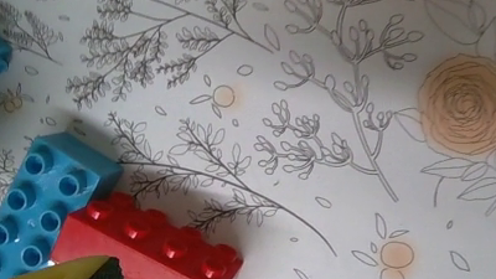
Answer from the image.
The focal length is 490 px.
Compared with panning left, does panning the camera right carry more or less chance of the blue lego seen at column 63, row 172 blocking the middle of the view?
less
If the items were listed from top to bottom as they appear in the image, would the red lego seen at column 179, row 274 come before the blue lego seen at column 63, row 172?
no
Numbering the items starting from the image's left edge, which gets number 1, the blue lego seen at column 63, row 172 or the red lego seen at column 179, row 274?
the blue lego
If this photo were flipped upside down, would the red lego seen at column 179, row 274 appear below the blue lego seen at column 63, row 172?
no
